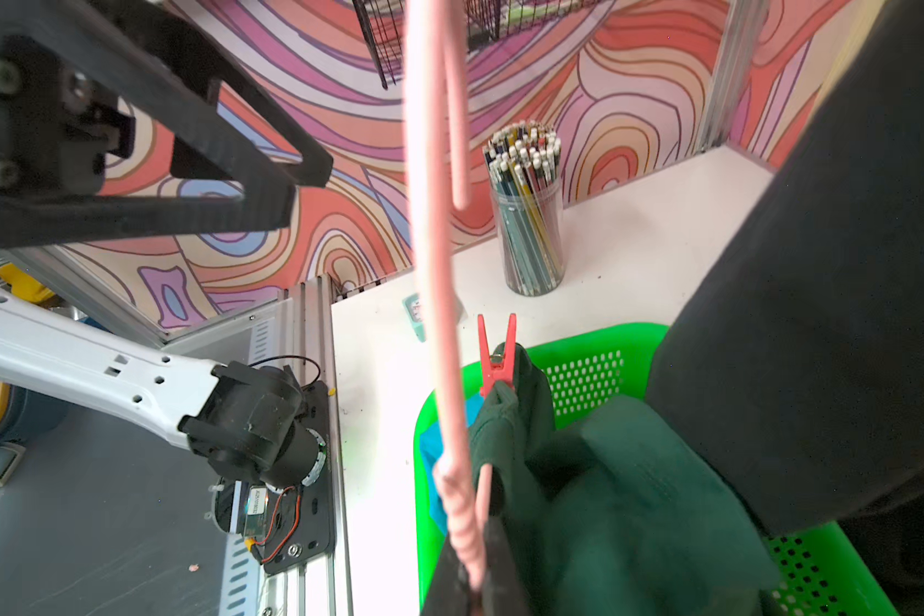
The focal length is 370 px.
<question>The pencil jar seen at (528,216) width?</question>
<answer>About 7.3 centimeters.</answer>
